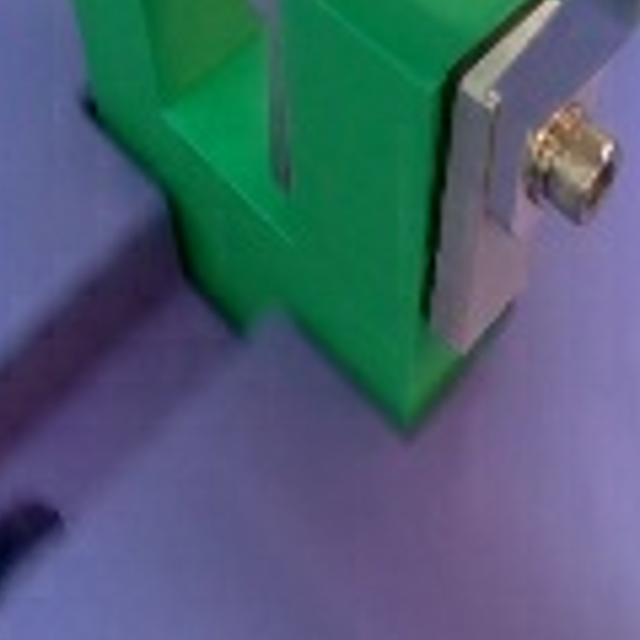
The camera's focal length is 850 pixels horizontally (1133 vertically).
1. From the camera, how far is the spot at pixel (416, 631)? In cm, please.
13.6 cm
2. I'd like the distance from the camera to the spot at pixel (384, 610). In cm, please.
13.9 cm
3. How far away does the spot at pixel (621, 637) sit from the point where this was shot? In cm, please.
13.4 cm
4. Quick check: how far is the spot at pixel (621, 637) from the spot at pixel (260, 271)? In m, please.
0.082 m
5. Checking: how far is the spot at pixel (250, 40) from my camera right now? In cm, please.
17.7 cm
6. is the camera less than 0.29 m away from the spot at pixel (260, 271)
yes
